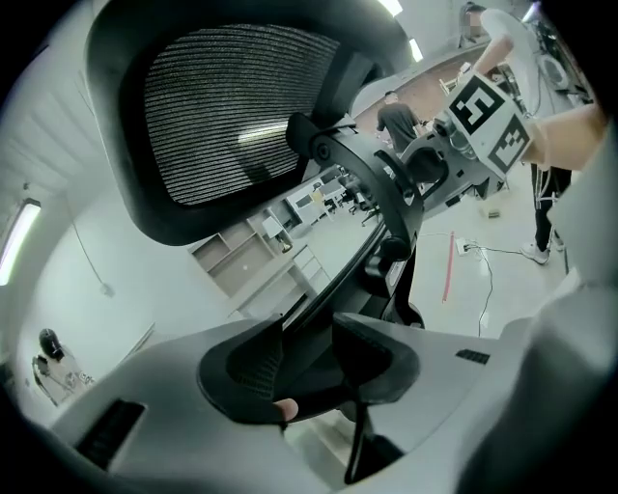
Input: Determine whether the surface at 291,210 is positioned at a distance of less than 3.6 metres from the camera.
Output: no
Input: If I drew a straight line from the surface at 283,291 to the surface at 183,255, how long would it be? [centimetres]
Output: 104 centimetres
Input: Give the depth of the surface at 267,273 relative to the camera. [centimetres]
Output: 125 centimetres
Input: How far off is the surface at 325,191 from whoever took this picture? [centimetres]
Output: 349 centimetres
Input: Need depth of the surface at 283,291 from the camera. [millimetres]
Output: 1528 millimetres
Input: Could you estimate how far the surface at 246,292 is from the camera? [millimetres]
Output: 1152 millimetres
